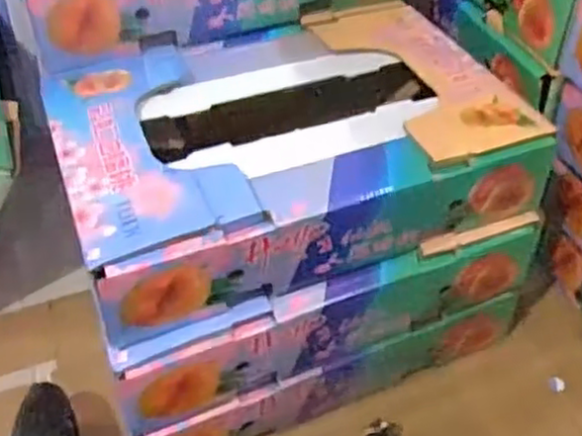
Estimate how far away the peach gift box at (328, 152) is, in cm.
65.4
